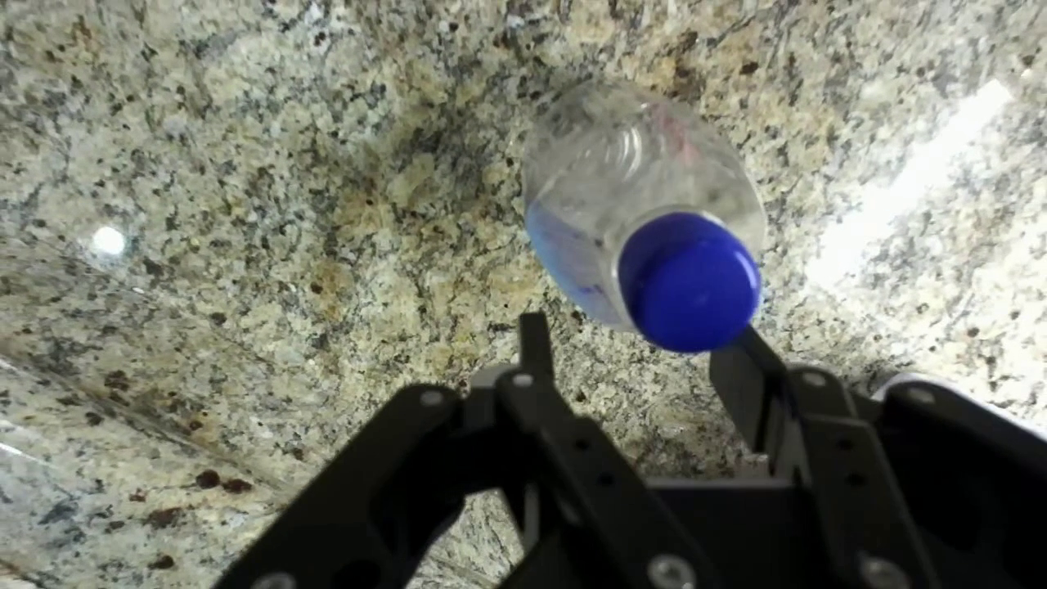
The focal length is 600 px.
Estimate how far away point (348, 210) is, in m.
0.306
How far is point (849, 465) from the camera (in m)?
0.091
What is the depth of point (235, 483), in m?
0.250
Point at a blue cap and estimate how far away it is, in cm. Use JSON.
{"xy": [695, 283], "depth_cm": 13.1}
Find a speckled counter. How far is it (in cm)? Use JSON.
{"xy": [287, 204], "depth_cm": 30.5}
